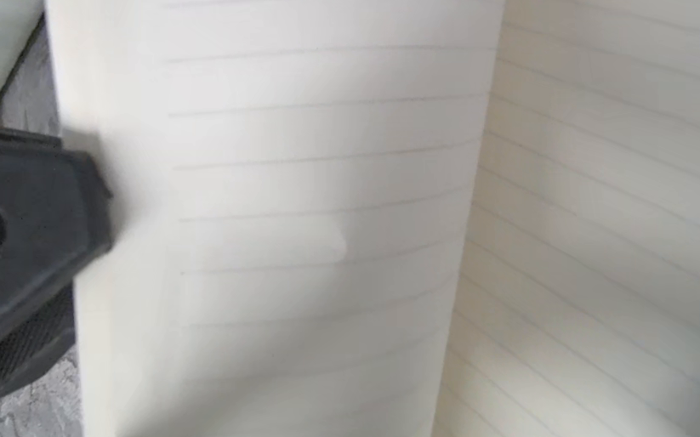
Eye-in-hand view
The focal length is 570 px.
depth at pixel x=298, y=229: 4 inches.
further back: pixel x=619, y=275 or pixel x=103, y=90: Pixel x=619, y=275.
Distance (pixel x=619, y=275, pixel x=638, y=424): 1 inch.
